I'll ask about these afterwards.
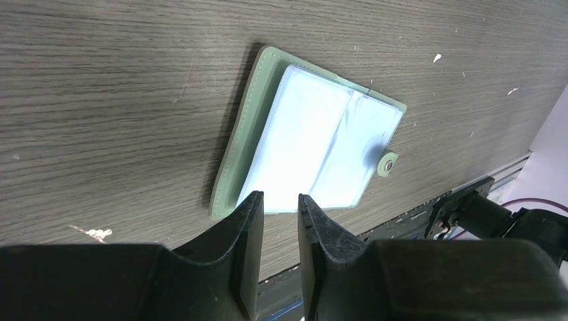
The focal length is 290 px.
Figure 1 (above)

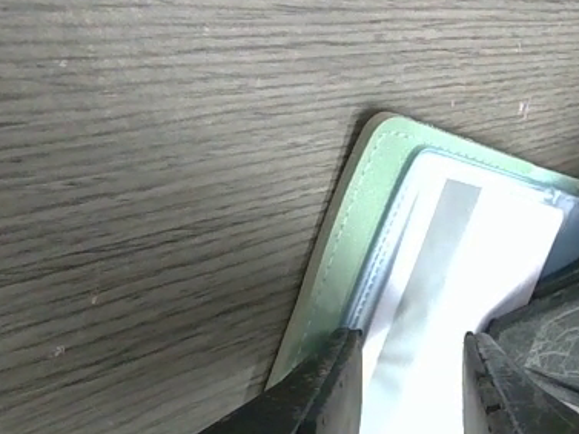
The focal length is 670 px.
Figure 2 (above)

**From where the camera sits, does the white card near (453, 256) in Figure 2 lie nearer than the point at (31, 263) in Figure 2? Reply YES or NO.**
NO

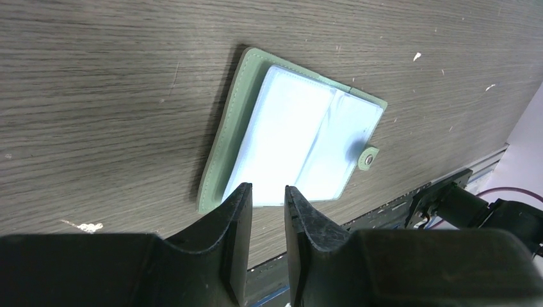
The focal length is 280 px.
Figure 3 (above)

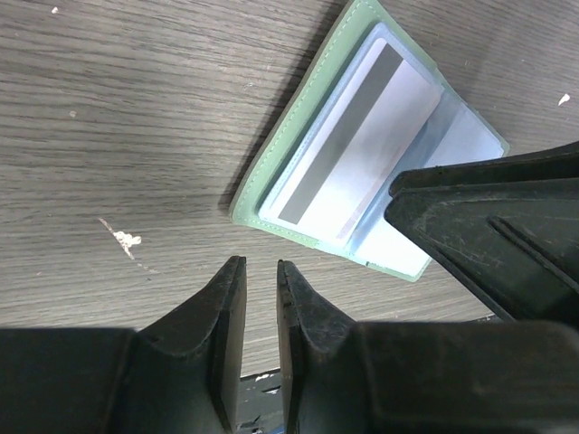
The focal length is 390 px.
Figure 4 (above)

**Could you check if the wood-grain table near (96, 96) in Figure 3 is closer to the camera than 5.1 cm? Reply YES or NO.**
NO

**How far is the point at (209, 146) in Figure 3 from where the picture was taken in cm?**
16.3

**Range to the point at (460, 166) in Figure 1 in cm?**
41.5

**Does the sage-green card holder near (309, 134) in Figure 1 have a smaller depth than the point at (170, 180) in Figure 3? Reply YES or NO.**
NO

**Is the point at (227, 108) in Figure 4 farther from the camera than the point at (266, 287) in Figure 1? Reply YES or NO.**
NO

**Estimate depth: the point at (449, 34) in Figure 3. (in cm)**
26.0

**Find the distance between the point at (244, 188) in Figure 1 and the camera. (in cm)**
17.8

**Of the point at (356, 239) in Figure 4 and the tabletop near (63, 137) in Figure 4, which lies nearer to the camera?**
tabletop near (63, 137) in Figure 4

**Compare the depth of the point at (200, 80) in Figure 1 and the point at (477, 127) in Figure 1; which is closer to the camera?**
point at (200, 80) in Figure 1

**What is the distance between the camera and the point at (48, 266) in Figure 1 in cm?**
3.2

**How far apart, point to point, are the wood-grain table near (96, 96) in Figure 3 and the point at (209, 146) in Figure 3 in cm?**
6.3

